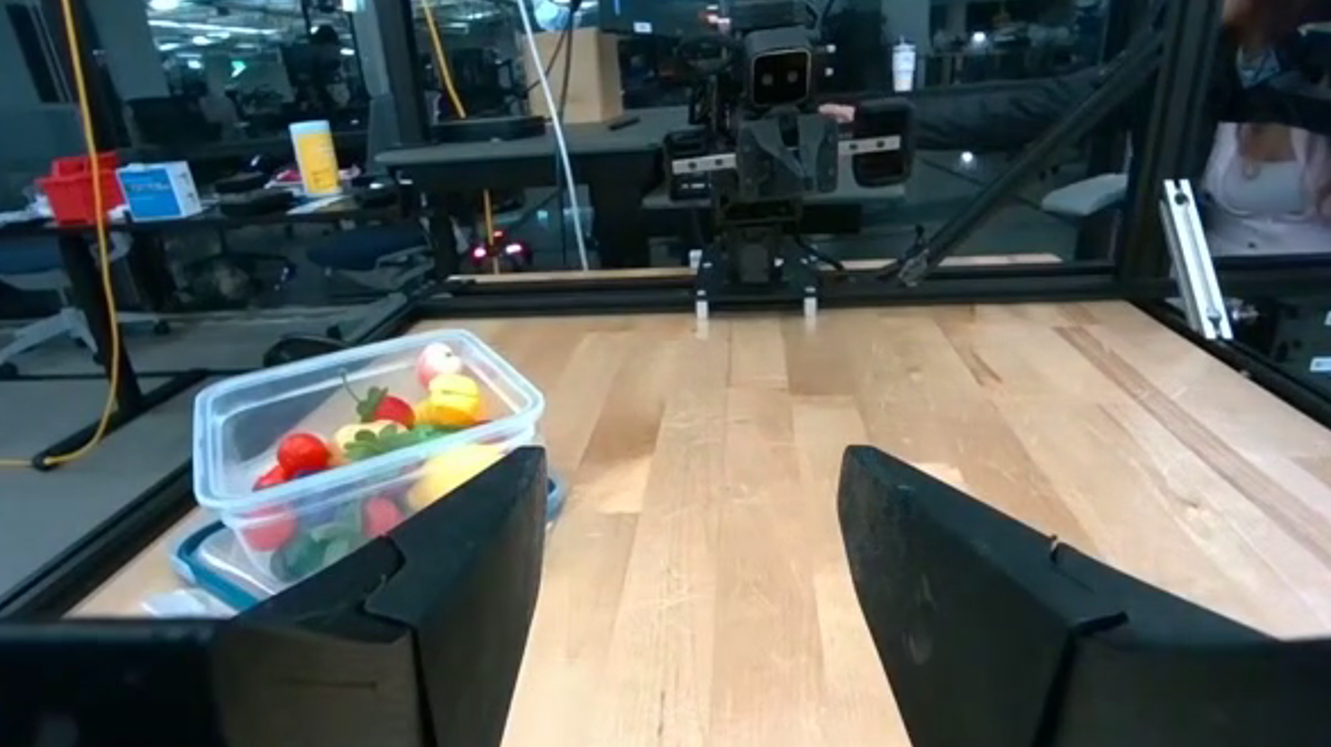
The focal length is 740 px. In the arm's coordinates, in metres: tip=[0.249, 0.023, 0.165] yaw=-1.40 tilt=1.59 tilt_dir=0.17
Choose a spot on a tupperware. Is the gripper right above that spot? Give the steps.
Tupperware: pixel (285, 400)
Spot straight below the gripper: below the picture
Offset right in the picture ≈ -0.236 m
Offset up in the picture ≈ 0.326 m
Picture right, in the arm's axes = (cos(yaw), sin(yaw)) = (cos(-1.40), sin(-1.40)) = (0.170, -0.985)
Picture up, in the arm's axes = (-sin(yaw), cos(yaw)) = (0.985, 0.170)
Move = offset right × picture right + offset up × picture up = -0.236 × (0.170, -0.985) + 0.326 × (0.985, 0.170) = (0.281, 0.288) m
Goal = tip + move = (0.249, 0.023) + (0.281, 0.288) = (0.530, 0.311) m
Distance to move = √(0.281² + 0.288²) = 0.402 m
Lined up (within 0.02 m)? 0.402 ≥ 0.02, so no
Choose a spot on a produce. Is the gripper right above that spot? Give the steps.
Produce: pixel (450, 464)
Spot straight below the gripper: below the picture
Offset right in the picture ≈ -0.107 m
Offset up in the picture ≈ 0.226 m
Picture right, in the arm's axes = (cos(yaw), sin(yaw)) = (cos(-1.40), sin(-1.40)) = (0.170, -0.985)
Picture up, in the arm's axes = (-sin(yaw), cos(yaw)) = (0.985, 0.170)
Move = offset right × picture right + offset up × picture up = -0.107 × (0.170, -0.985) + 0.226 × (0.985, 0.170) = (0.204, 0.144) m
Goal = tip + move = (0.249, 0.023) + (0.204, 0.144) = (0.453, 0.167) m
Distance to move = √(0.204² + 0.144²) = 0.250 m
Lined up (within 0.02 m)? 0.250 ≥ 0.02, so no
